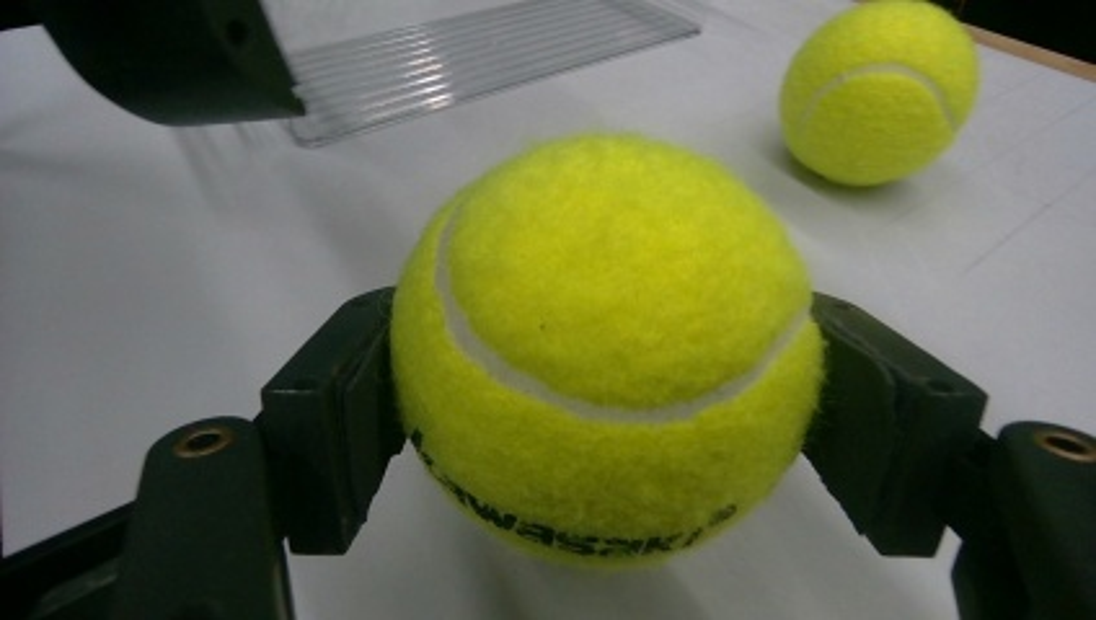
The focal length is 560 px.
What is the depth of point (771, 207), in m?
0.218
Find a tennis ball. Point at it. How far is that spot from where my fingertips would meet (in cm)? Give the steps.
Where the fingertips would meet: at (591, 342), depth ~ 11.2 cm
Tennis ball: at (606, 342), depth ~ 5.3 cm
Forward = object depth - fingertip depth = 5.3 - 11.2 = -5.9 cm
Right of the fingertips ~ -0.3 cm
Down from the fingertips ~ -0.3 cm
Total distance = sqrt(forward**2 + right**2 + down**2) = sqrt((-5.9)**2 + (-0.3)**2 + (-0.3)**2) = 5.9 cm
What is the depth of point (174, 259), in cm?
18.5
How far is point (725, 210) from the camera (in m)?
0.059
